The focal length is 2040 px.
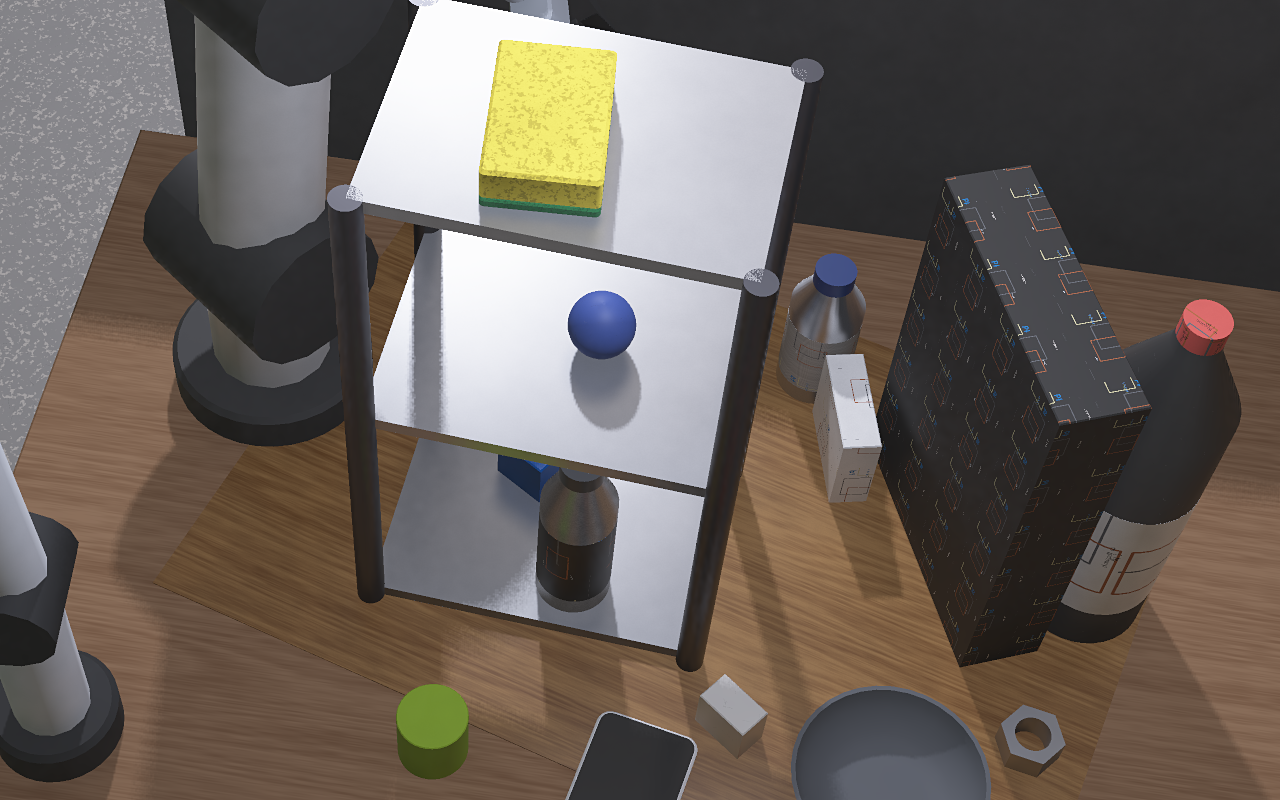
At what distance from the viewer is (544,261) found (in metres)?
1.32

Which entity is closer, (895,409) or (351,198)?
(351,198)

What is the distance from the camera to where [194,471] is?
1458 mm

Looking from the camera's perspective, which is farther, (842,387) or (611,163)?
(842,387)

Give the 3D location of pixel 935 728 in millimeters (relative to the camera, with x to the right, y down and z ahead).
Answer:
(197, 219, 1359)

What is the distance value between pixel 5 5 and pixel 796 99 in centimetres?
183.9

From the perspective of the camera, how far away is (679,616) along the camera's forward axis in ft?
4.61

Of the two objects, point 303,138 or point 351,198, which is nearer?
point 351,198

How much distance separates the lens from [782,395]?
1534mm

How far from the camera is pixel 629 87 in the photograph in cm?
114.3

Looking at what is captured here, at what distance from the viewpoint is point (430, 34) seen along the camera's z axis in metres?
1.16

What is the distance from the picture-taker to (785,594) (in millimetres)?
1433

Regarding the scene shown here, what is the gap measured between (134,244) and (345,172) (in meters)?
0.18

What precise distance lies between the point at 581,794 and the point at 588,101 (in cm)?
47.4

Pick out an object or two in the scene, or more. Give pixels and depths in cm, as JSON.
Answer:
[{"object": "block", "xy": [731, 716], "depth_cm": 133.4}, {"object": "ball", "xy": [601, 324], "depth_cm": 124.7}]

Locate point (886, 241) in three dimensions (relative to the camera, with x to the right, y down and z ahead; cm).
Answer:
(19.7, -12.7, 163.3)

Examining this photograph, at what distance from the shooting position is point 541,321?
129.4cm

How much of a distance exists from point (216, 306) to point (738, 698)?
43.5cm
